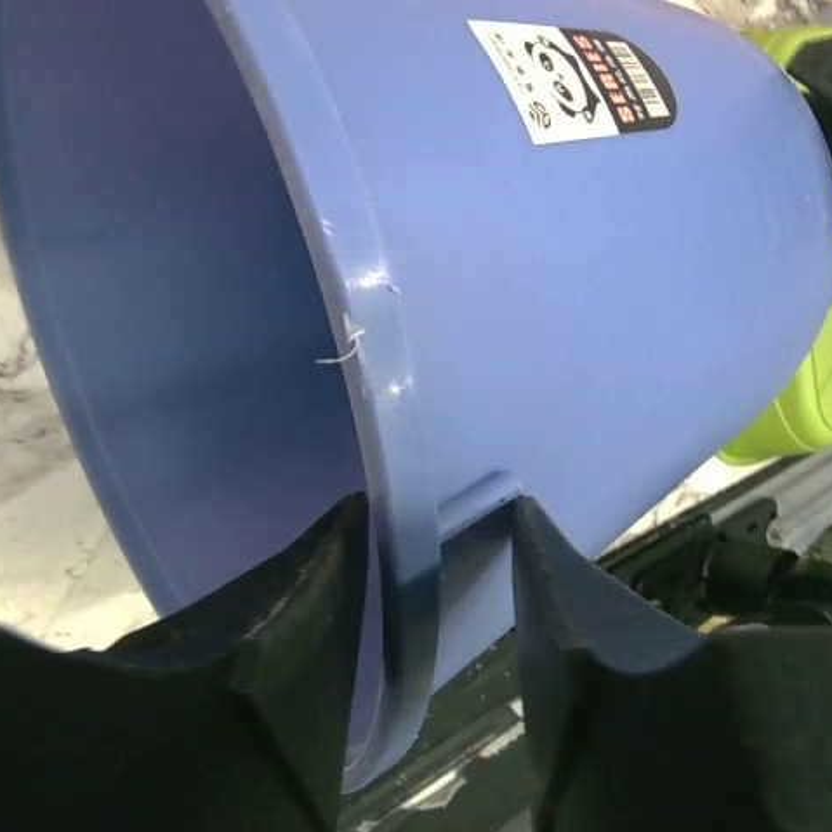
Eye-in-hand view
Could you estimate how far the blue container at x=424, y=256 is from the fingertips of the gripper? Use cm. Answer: 5.8
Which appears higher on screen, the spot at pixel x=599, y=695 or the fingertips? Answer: the fingertips
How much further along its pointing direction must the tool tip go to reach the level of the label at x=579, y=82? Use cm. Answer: 8.0
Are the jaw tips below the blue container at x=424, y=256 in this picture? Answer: yes
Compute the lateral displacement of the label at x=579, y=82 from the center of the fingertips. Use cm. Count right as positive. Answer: +3.3
